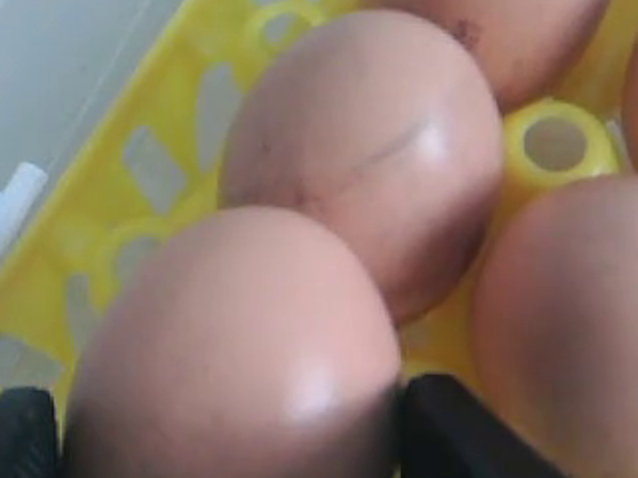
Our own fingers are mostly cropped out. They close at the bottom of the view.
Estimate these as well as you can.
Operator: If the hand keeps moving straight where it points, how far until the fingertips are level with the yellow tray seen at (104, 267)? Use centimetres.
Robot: I'd say 4.4 centimetres.
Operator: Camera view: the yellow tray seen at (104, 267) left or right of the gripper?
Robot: Easy: left.
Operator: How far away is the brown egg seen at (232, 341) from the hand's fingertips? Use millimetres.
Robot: 21 millimetres away.
